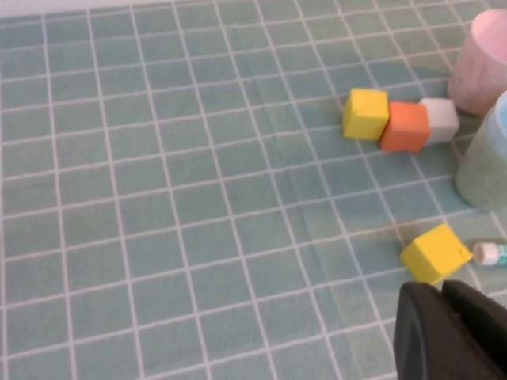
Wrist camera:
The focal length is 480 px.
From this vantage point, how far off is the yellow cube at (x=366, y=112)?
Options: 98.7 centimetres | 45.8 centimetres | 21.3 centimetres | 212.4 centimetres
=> 45.8 centimetres
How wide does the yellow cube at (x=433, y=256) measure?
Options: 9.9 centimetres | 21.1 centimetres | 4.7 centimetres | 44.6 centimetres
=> 4.7 centimetres
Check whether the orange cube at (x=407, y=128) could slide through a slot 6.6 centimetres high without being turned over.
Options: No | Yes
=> Yes
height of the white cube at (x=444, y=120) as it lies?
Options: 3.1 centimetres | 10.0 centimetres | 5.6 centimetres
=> 3.1 centimetres
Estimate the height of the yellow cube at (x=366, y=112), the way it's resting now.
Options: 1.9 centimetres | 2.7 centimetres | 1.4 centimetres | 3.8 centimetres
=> 3.8 centimetres
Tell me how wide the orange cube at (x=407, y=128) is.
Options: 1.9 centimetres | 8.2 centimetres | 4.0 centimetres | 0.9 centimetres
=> 4.0 centimetres
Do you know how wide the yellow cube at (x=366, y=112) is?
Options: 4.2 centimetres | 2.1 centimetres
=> 4.2 centimetres
